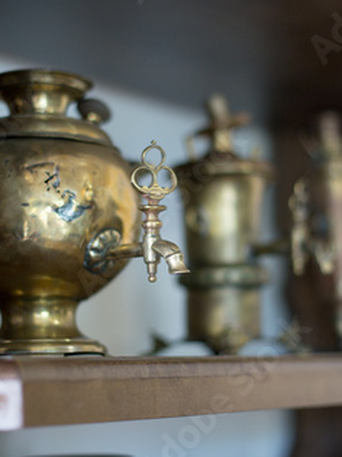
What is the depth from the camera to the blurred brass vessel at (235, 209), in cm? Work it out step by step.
Edge pixels: (219, 93), (227, 355)
True span across the line of sight ≈ 29.4 cm
Span in the image = sqrt((227 - 219)^2 + (355 - 93)^2) = 262 px
Focal length ≈ 900 px
Depth = focal length * true span / span in the image = 900 * 29.4 / 262 = 101.0 cm
